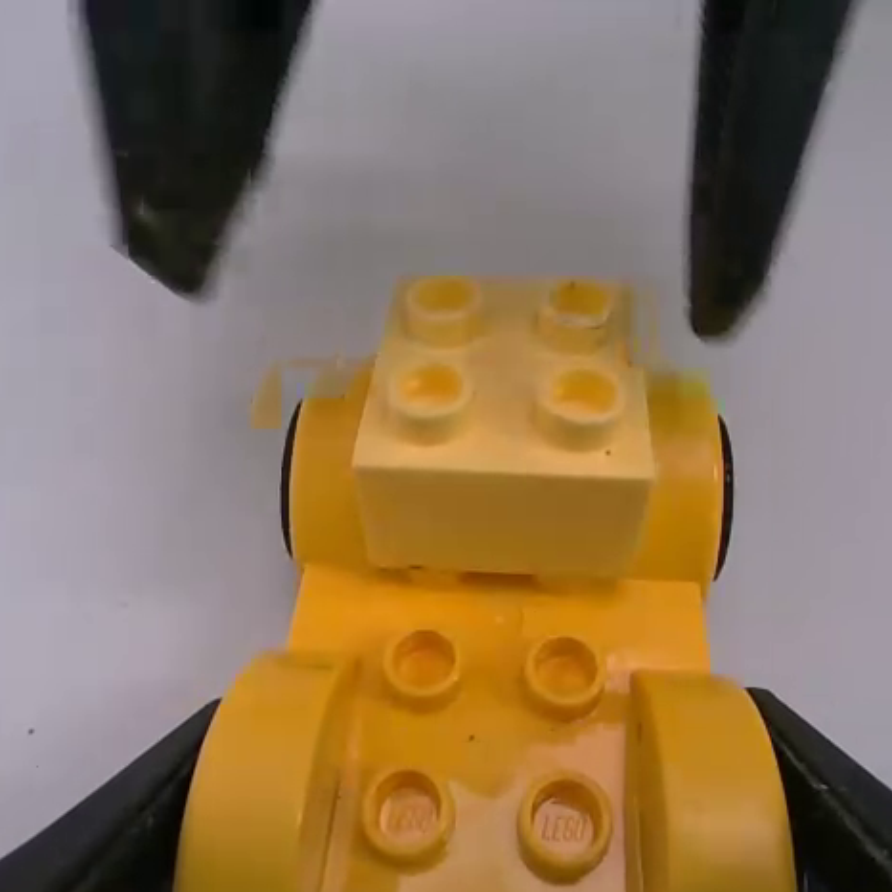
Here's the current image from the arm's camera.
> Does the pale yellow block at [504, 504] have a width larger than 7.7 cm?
No.
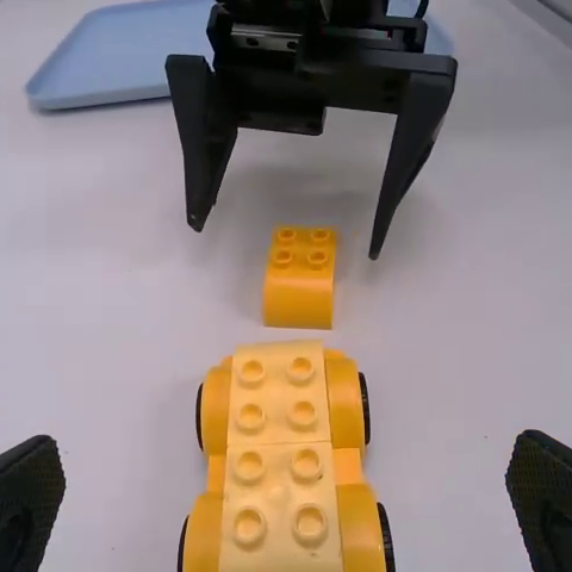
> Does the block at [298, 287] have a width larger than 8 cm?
No.
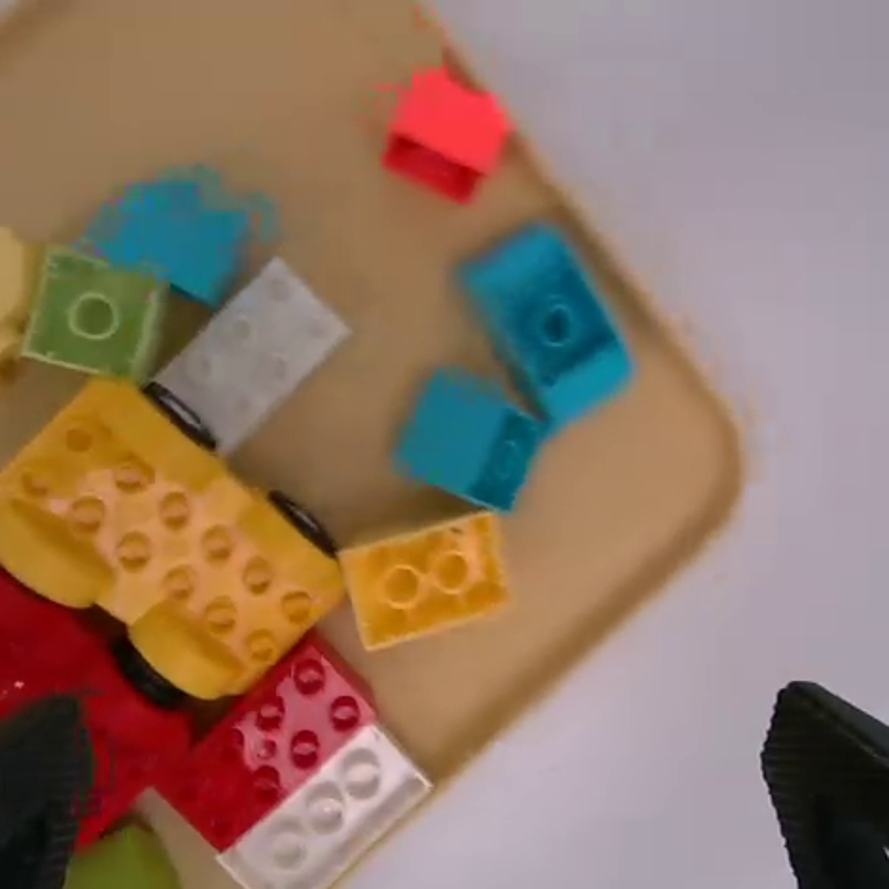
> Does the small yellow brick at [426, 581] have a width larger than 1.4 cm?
Yes.
